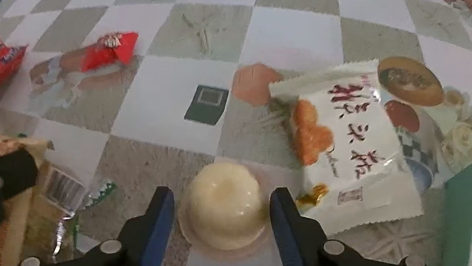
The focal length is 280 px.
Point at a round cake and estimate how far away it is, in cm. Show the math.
Location: (227, 209)
Opposite edges: (188, 206), (267, 206)
Apparent size = 267 - 188 = 79 px
Real size ~ 3.0 cm
Distance from the camera = focal length * real size / apparent size = 280 * 3.0 / 79 = 10.6 cm
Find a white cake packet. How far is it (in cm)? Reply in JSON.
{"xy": [356, 176], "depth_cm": 11.5}
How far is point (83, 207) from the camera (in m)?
0.128
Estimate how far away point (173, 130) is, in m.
0.158
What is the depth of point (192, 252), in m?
0.123
